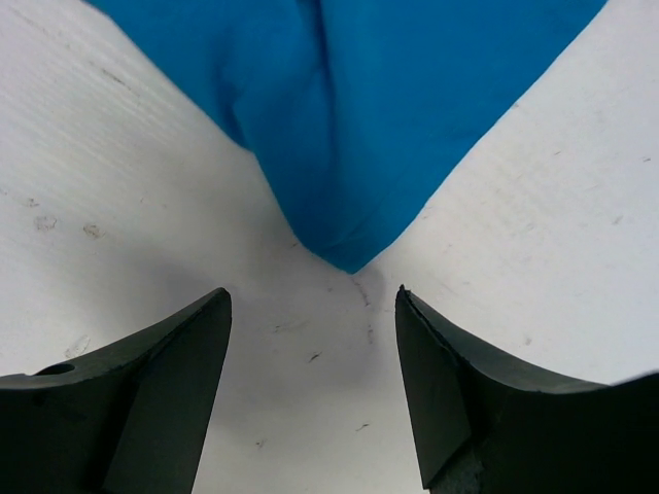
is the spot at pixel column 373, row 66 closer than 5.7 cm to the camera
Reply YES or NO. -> NO
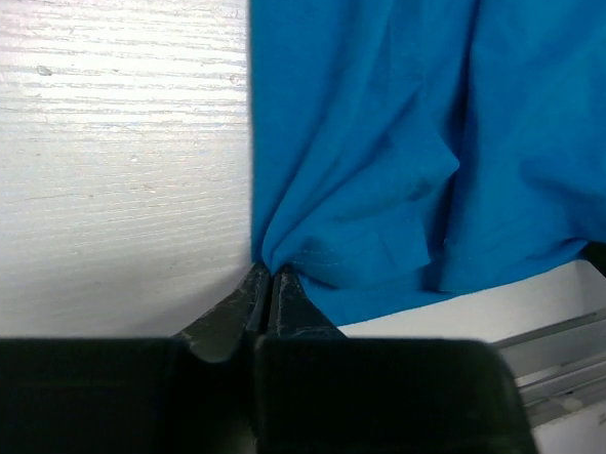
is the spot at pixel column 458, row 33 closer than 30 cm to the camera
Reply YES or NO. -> YES
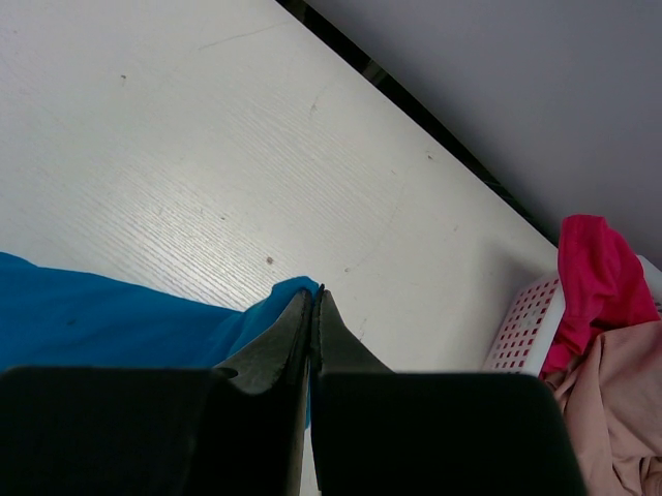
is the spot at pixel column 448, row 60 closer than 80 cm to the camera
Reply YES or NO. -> YES
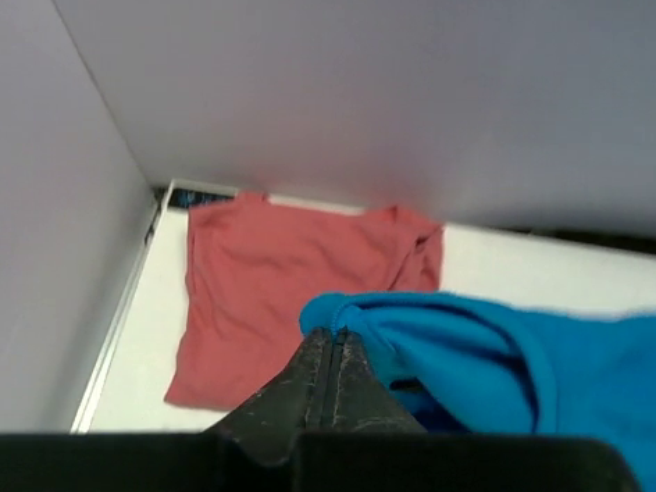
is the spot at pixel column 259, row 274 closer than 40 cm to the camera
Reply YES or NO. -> NO
